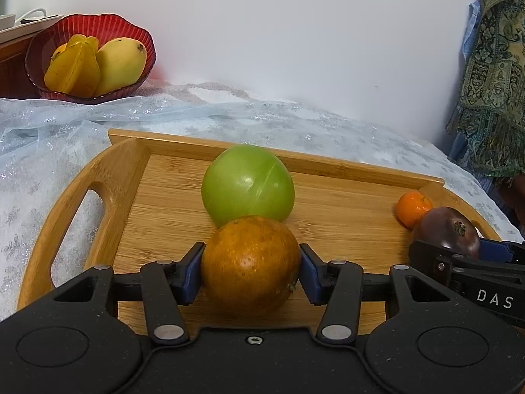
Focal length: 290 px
**Which way must the red bowl near (x=107, y=27) move to reach the brownish-orange fruit near (x=250, y=264), left or right?**
right

**Imagine someone sliding the red bowl near (x=107, y=27) over to the green fruit near (x=246, y=181). Right or left, in the image?**
right

**Relative to the wooden tray near (x=148, y=178), is the brownish-orange fruit near (x=250, y=264) on the left or the right in the image?**
right

**Is the brownish-orange fruit near (x=250, y=264) thinner than 2.2 cm across? Write 1 for yes and 0 for no.**
0

**In this photo, would you say the brownish-orange fruit near (x=250, y=264) is down or up from the red bowl near (x=107, y=27)?**
down

**The brownish-orange fruit near (x=250, y=264) remains still. In the picture, must the wooden tray near (x=148, y=178) travel down or up to get to it?**
down

**Moving the red bowl near (x=107, y=27) so it sits at the brownish-orange fruit near (x=250, y=264): farther from the camera, or closer to the camera?**
closer

